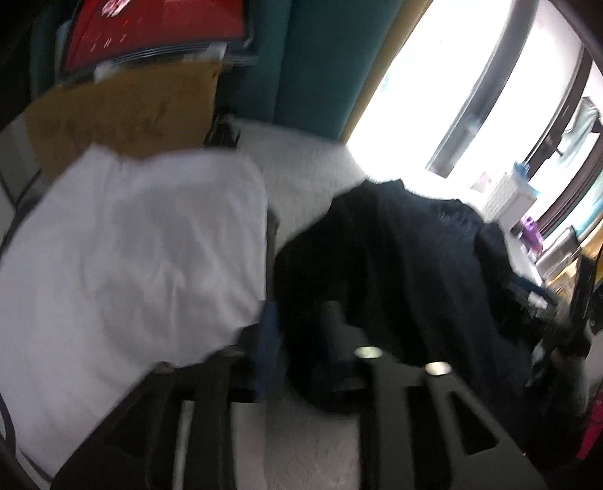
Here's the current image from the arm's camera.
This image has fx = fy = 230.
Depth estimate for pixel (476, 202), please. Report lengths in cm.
43.3 cm.

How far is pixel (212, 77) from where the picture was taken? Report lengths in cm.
18.1 cm.

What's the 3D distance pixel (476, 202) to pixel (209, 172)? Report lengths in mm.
573 mm.

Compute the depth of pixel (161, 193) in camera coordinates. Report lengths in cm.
17.1 cm.

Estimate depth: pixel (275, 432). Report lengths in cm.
12.1 cm.

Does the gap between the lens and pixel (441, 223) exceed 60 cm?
No.

